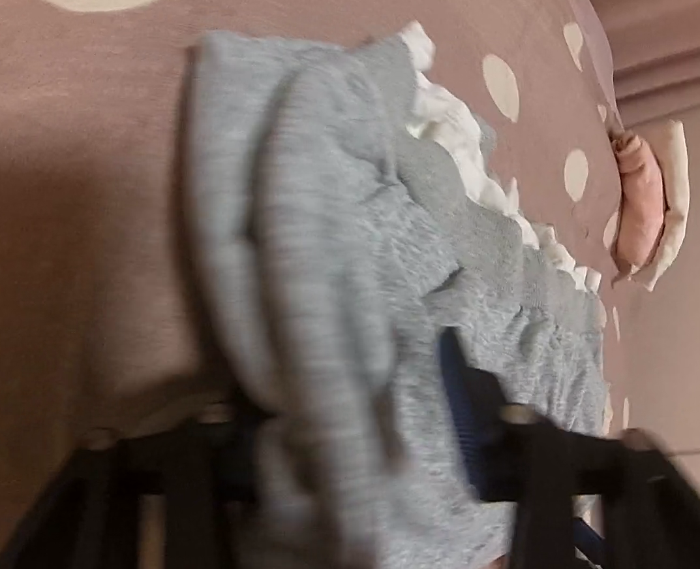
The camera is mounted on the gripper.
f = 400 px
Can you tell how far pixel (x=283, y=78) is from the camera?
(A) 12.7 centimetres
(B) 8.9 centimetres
A
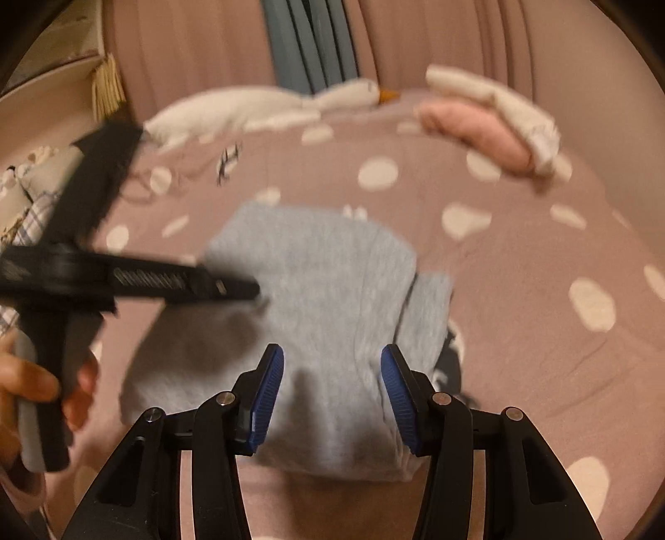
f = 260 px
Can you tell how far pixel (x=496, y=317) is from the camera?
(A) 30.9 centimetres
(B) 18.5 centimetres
B
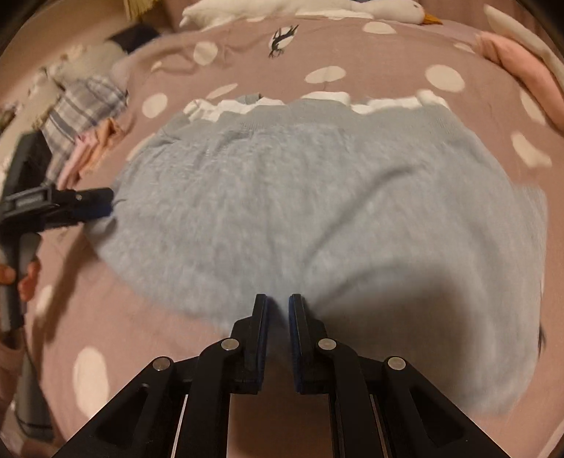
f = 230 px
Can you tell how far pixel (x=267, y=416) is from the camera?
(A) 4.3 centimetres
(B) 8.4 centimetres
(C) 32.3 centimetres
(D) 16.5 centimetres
B
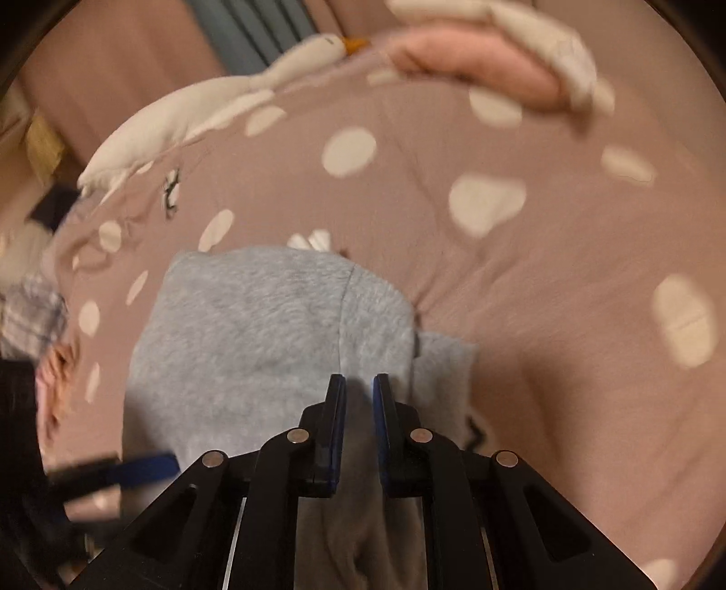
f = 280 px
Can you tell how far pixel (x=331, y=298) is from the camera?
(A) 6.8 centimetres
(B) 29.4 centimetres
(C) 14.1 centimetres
C
